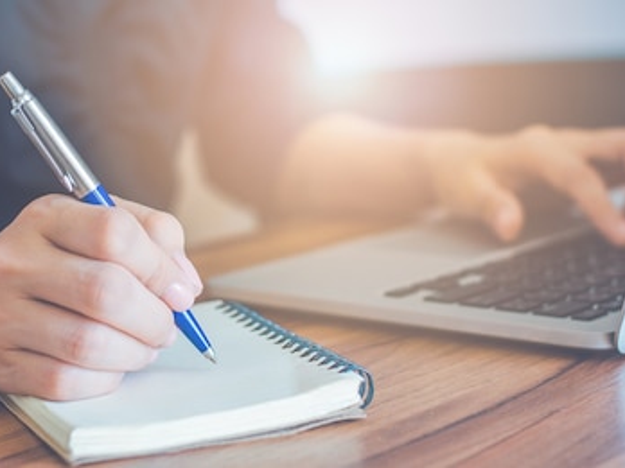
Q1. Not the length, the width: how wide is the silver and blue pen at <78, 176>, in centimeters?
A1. 1.0 cm

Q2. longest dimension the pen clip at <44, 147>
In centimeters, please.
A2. 4.2 cm

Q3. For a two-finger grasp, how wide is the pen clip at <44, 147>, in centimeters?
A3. 0.4 cm

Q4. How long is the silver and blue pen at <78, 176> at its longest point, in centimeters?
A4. 14.5 cm

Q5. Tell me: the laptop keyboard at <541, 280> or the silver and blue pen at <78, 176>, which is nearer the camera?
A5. the silver and blue pen

